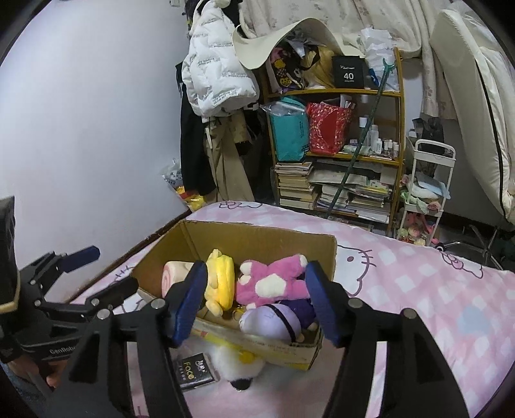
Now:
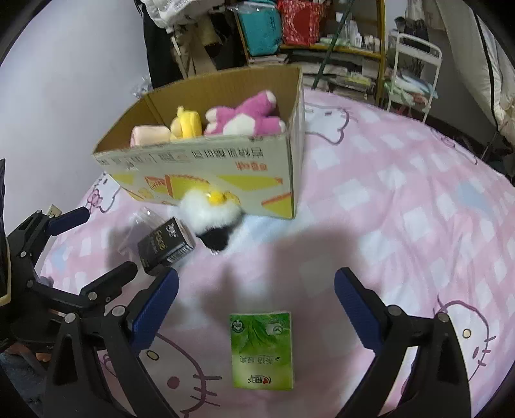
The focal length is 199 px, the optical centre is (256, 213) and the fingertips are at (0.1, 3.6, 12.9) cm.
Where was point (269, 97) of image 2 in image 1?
[302, 263]
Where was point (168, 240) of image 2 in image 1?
[197, 372]
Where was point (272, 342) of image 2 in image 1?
out of view
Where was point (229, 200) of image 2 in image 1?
[257, 357]
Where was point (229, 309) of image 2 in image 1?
out of view
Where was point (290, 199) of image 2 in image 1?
[310, 365]
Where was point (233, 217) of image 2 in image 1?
[259, 371]
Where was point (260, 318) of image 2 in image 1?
out of view
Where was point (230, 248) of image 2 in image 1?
[252, 389]
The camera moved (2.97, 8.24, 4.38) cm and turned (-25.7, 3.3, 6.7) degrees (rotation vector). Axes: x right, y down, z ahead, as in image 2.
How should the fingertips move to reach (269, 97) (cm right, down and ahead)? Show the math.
In image 1: (302, 263)
Lens distortion: too large to triangulate
Depth ≈ 21.0 cm
Right of the camera ≈ 1.6 cm
Down from the camera ≈ -13.9 cm
From the fingertips = (right, down, depth) − fingertips = (1.6, -13.9, 21.0) − (0.1, 3.6, 12.9) = (1.5, -17.5, 8.1) cm
Between the fingers? no
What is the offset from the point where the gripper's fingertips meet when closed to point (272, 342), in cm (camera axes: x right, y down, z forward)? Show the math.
In image 1: out of view, so can't triangulate
Depth ≈ 13.6 cm
Right of the camera ≈ 1.3 cm
Down from the camera ≈ 10.5 cm
From the fingertips = (right, down, depth) − fingertips = (1.3, 10.5, 13.6) − (0.1, 3.6, 12.9) = (1.2, 6.9, 0.7) cm
Between the fingers? no
